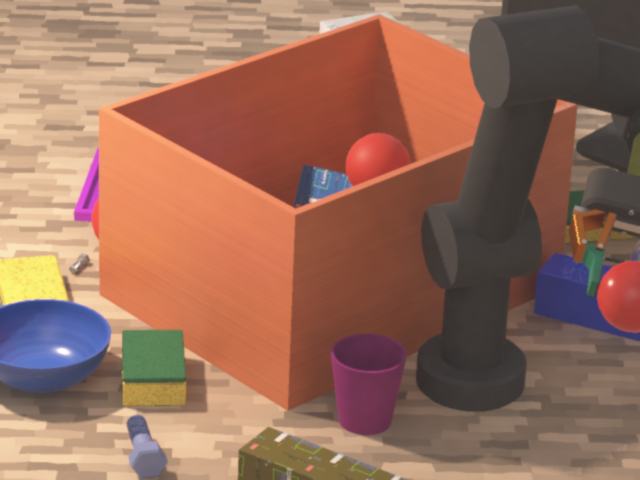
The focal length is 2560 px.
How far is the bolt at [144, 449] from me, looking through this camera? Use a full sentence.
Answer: The camera's distance to the bolt at [144, 449] comes out to 7.9 feet.
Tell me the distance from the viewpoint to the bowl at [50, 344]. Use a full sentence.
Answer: The bowl at [50, 344] sits 8.6 feet from the camera.
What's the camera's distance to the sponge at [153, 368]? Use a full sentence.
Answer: The sponge at [153, 368] lies at roughly 8.3 feet from the camera.
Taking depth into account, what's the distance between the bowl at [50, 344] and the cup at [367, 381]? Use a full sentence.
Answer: The direct distance between the bowl at [50, 344] and the cup at [367, 381] works out to 1.2 feet.
